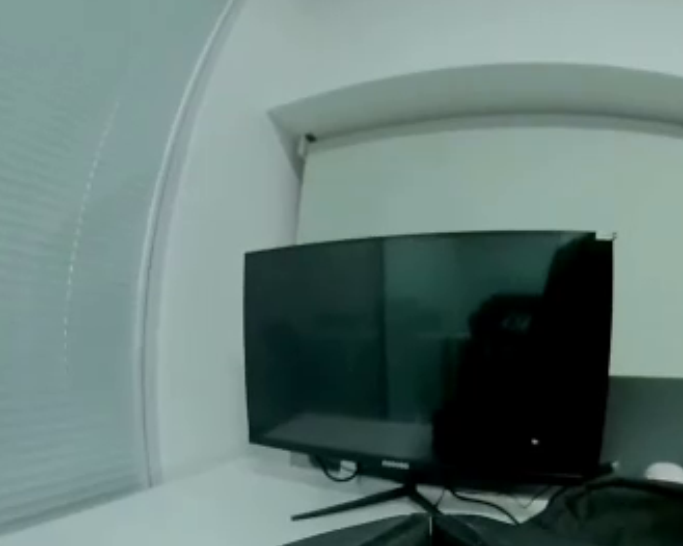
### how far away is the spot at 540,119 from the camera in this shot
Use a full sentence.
The depth of the spot at 540,119 is 77.9 centimeters.

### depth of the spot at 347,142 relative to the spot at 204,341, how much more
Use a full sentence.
Relative to the spot at 204,341, the spot at 347,142 is further back by 29.6 centimeters.

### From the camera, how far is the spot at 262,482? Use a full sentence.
The range from the camera to the spot at 262,482 is 56.9 centimeters.

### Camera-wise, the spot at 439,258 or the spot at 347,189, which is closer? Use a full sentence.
Of the two, the spot at 439,258 and the spot at 347,189, the one nearest the camera is the spot at 439,258.

